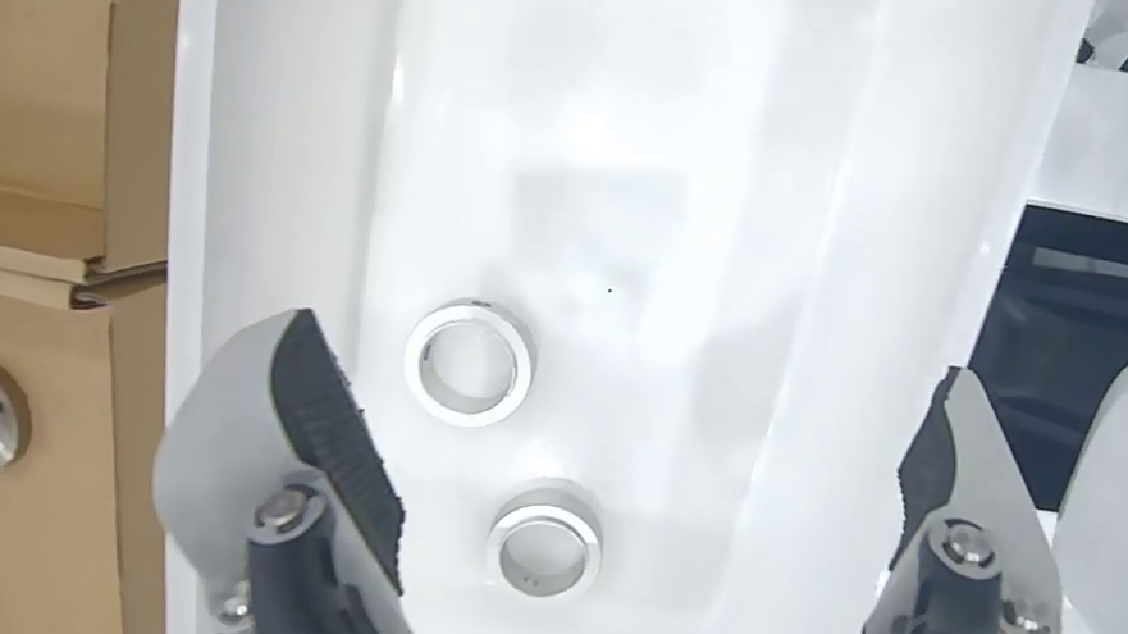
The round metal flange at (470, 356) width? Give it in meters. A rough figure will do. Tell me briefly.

To grasp the round metal flange at (470, 356), the gripper must open about 0.05 m.

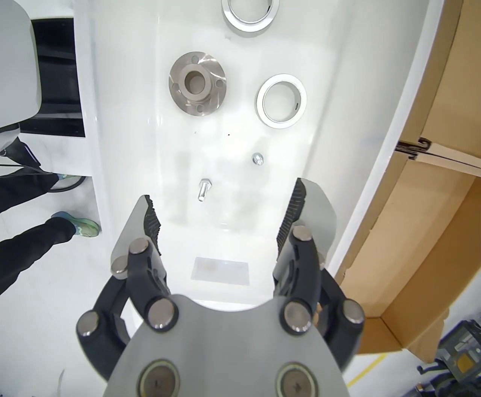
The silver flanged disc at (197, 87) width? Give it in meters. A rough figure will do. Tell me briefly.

To grasp the silver flanged disc at (197, 87), the gripper must open about 0.05 m.

